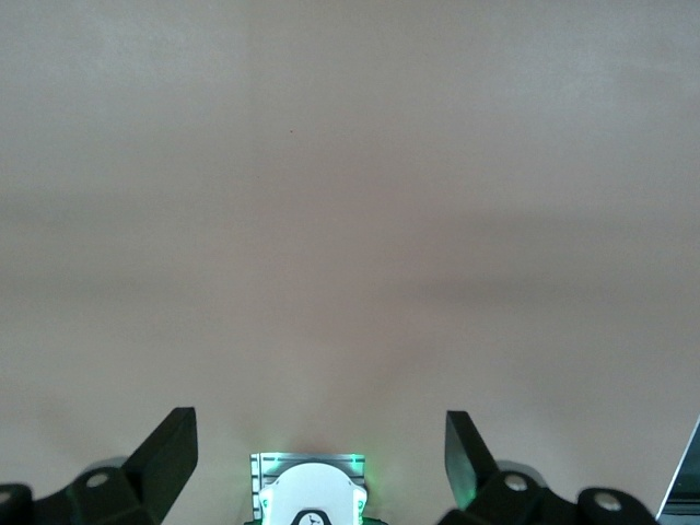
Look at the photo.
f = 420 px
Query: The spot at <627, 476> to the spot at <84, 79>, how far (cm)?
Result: approx 106.6 centimeters
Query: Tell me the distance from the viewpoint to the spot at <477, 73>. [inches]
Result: Approximately 20.8 inches.
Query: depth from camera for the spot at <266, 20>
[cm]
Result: 49.8 centimeters or so.
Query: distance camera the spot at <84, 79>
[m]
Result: Roughly 0.513 meters.
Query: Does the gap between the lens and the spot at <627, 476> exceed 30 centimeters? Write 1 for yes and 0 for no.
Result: 1
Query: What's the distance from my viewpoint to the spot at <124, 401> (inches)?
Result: That's 26.4 inches.
